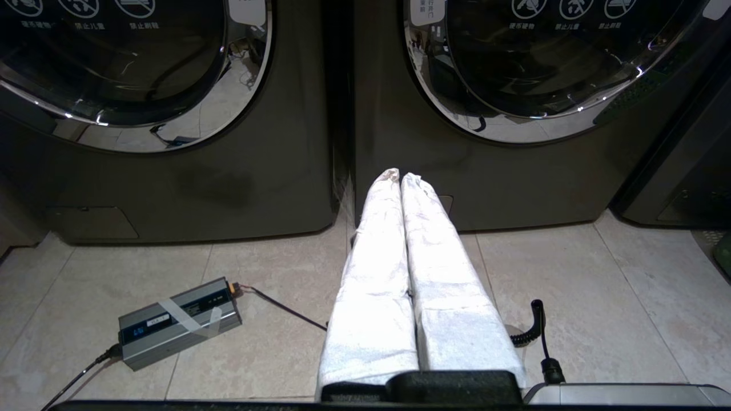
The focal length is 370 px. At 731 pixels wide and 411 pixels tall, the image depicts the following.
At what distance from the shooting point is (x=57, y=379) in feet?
2.342

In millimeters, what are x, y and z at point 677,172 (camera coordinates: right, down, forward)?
(707, -81, 849)

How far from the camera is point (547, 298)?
84.2 centimetres

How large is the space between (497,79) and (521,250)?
0.459m

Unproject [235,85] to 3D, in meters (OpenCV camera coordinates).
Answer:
(-0.215, -0.202, 0.622)

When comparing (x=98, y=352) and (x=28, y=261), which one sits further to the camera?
(x=28, y=261)

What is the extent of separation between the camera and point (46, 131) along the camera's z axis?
2.128 feet

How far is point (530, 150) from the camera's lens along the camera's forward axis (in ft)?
2.524

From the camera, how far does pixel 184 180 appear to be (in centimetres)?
76.4

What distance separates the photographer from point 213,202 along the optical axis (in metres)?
0.818

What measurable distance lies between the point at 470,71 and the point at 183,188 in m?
0.603

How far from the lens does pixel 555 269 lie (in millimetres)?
893

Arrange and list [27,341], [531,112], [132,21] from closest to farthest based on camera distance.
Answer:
[132,21], [531,112], [27,341]

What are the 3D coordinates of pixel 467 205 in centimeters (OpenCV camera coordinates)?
(23.5, -0.6, 87.7)

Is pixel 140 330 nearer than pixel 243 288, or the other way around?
pixel 140 330

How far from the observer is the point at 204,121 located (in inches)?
26.03

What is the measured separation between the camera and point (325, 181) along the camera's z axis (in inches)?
32.77

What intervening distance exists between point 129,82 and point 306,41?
299mm

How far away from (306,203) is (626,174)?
2.412 feet

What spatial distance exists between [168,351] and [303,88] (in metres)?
0.567

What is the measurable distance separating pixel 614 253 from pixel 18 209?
1401 mm

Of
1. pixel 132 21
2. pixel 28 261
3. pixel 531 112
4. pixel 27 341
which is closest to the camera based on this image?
pixel 132 21

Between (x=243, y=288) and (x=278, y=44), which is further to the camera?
(x=243, y=288)
